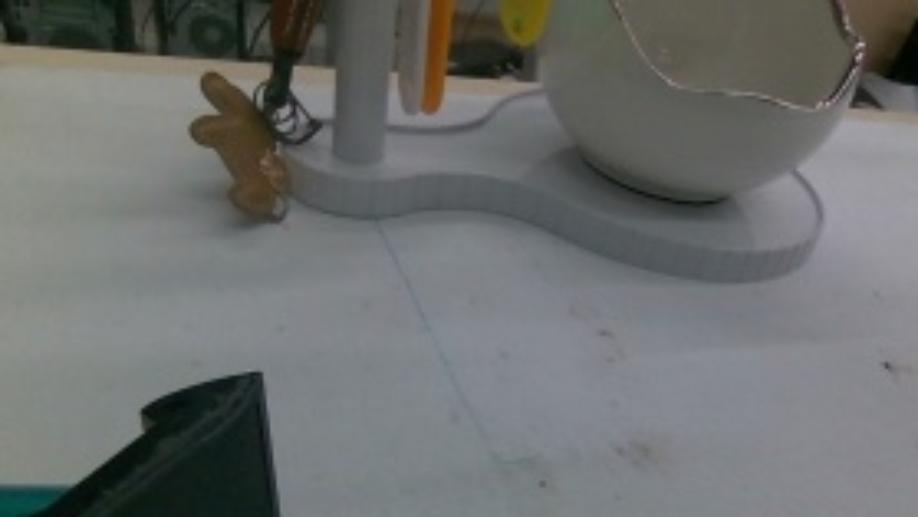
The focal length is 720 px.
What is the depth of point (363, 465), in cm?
18.2
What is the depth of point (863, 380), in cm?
26.6
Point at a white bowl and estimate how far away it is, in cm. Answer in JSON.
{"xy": [702, 60], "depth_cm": 35.9}
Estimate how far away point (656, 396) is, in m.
0.23
